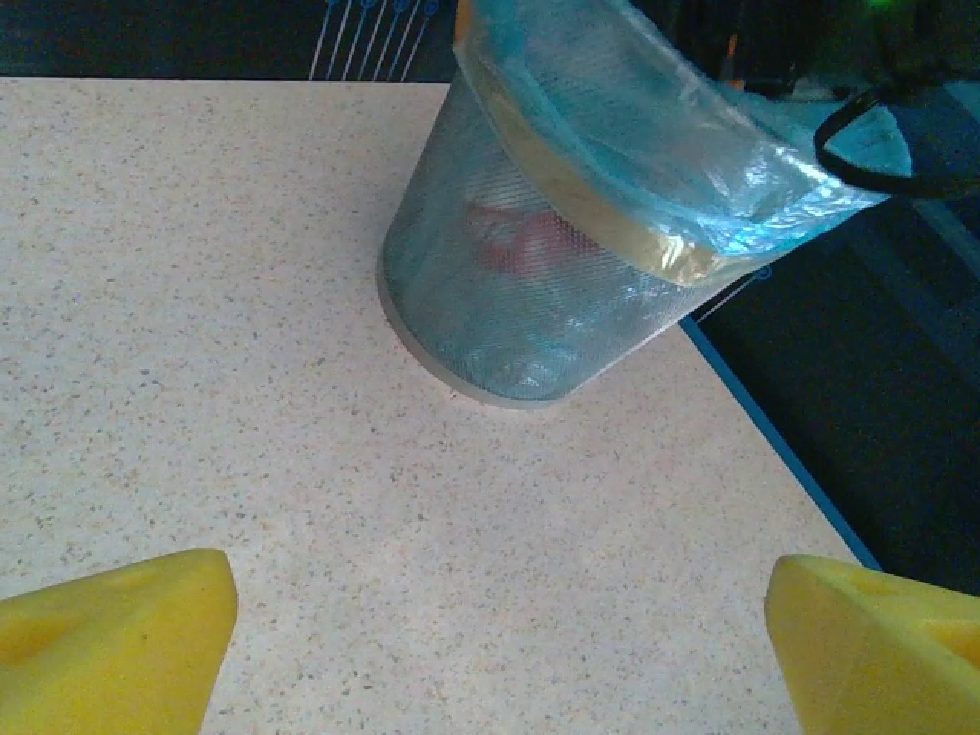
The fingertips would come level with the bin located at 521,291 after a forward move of 11 inches.
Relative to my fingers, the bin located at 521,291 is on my right.
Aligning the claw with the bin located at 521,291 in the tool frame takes 1 inch right and 2 inches down.
